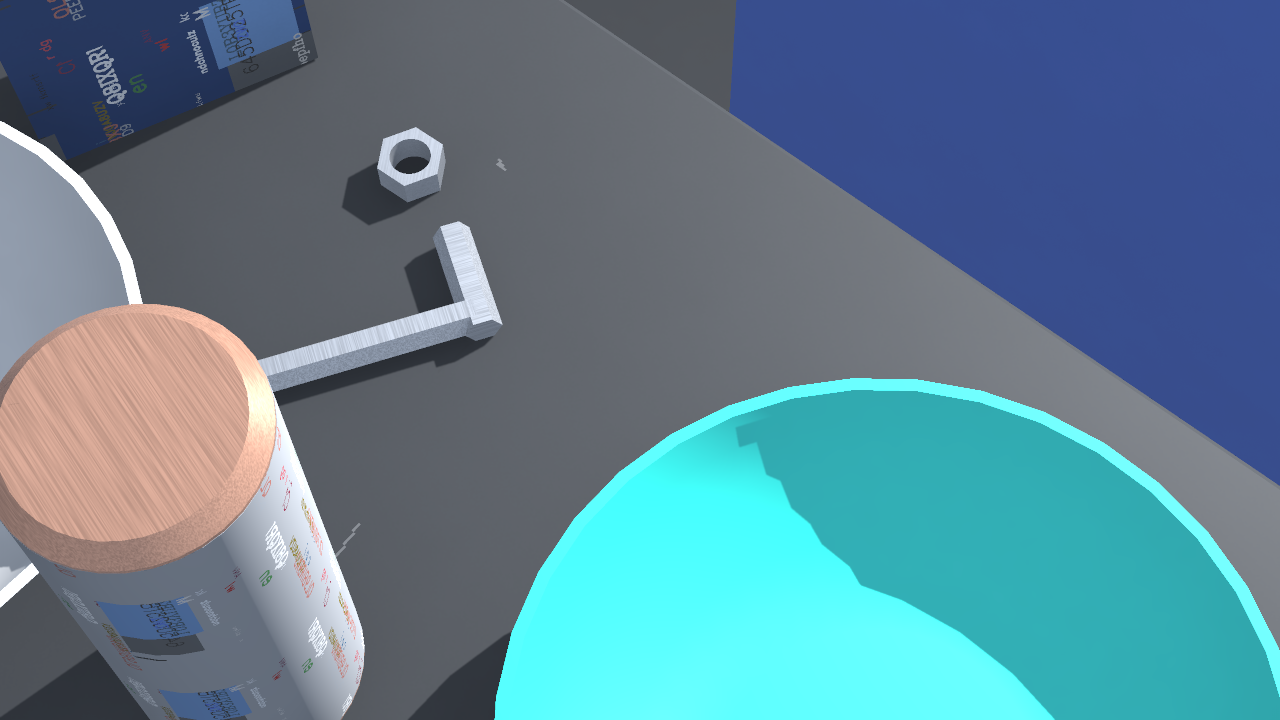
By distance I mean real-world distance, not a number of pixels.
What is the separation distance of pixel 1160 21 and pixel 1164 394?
0.27 metres

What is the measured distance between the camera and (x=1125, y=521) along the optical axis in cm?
46.3

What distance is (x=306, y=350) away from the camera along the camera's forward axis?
50.5 centimetres

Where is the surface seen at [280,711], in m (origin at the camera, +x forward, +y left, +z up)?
(0.434, 0.078, -0.076)

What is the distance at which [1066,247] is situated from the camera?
1022mm

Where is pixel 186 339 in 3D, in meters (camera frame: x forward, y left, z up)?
(0.365, 0.082, 0.004)

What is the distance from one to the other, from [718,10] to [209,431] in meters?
1.33

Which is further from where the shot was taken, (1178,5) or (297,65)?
(1178,5)

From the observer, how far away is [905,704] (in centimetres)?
46.7

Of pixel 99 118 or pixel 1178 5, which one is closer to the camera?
pixel 99 118

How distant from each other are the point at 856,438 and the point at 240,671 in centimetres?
15.6

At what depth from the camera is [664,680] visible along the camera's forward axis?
46.6 cm

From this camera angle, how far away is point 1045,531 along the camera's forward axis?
0.47 m

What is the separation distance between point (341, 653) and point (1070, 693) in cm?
16.8

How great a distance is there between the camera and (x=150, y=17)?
1.670 feet

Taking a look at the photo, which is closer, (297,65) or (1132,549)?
(1132,549)

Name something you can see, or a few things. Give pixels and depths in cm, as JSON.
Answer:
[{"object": "nut", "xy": [406, 149], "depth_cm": 53.7}, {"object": "can", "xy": [177, 518], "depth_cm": 34.9}]

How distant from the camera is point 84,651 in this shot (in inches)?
18.82
